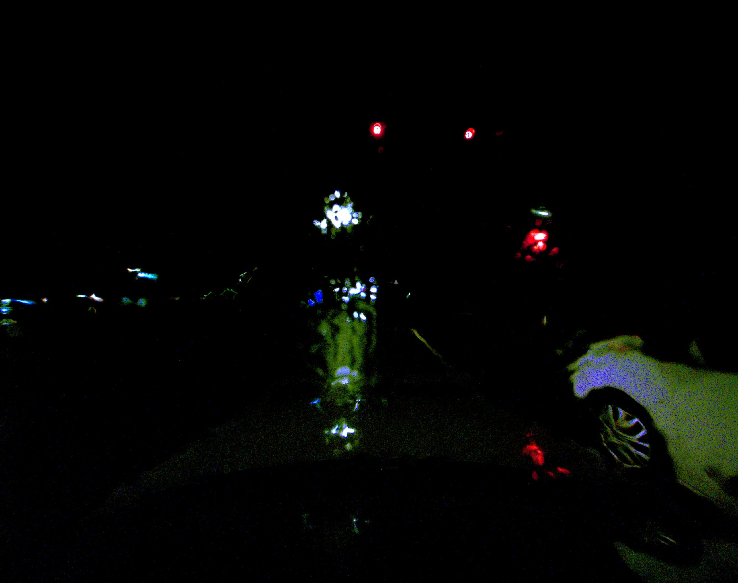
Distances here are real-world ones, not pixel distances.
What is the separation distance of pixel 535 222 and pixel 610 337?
7.98m

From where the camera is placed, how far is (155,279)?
61.3ft

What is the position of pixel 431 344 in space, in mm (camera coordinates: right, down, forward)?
(1610, 1506, 7778)

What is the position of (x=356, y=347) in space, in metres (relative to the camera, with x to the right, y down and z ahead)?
(-0.49, 1.56, 7.58)

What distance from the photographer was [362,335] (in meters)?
9.25

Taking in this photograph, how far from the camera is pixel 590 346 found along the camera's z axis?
247 centimetres

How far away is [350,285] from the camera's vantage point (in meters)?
28.6

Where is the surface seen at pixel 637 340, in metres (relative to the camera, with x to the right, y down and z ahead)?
(2.09, 0.40, 2.18)

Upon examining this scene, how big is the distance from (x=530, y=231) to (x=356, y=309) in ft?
67.6

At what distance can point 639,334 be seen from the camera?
7.28 feet

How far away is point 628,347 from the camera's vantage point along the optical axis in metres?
2.26

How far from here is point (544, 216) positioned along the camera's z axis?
8.65m

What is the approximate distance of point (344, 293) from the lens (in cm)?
2848

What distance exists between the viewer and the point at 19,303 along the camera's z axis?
32.5 meters

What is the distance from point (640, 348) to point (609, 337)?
250mm
